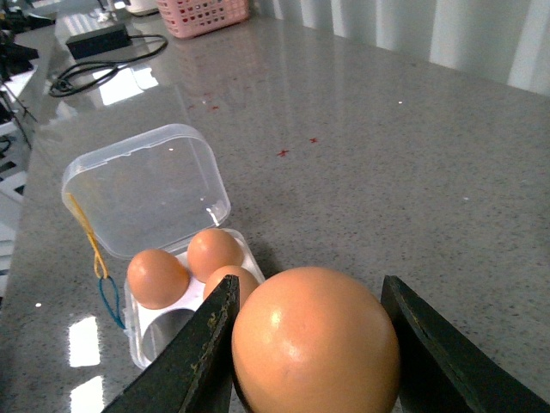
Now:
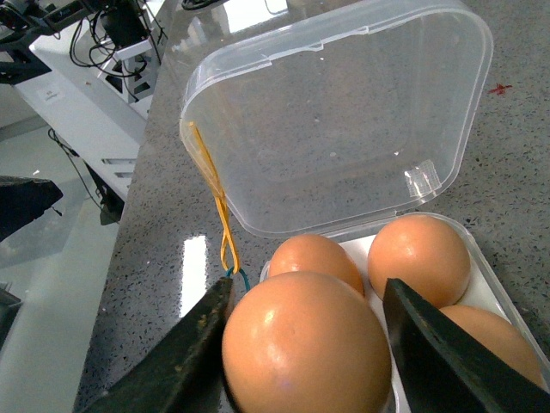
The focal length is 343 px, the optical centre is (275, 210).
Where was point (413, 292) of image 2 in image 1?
on the gripper
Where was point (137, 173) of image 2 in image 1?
[19, 241]
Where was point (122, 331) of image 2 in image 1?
[20, 358]
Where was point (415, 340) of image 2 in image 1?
on the gripper
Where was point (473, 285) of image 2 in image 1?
[244, 260]
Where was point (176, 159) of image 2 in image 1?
[56, 225]
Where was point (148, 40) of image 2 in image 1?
[12, 121]
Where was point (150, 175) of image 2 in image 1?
[33, 240]
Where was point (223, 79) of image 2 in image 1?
[84, 171]
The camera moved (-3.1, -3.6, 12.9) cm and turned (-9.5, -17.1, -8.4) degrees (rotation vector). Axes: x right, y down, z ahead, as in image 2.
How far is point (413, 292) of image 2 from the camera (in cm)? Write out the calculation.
Same point in image 1: it moves with the camera, so can't triangulate
Depth ≈ 8.9 cm
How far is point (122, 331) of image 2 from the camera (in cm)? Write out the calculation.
Same point in image 1: (20, 358)
Lens distortion: small
With the camera's turn undone = (20, 358) rotated by (9.5, 17.1, 8.4) degrees = (149, 254)
Parallax in y = 254 − 331 = -77 px
Pixels from centre = 254 − 210 = 44 px
Depth = (focal length × move down − pixels from centre × move ahead) / parallax = (343 × (-3.6) − 44 × 12.9) / (-77) = (-1234.8 − 567.6) / (-77) = -1802.4 / (-77) = 23.4 cm
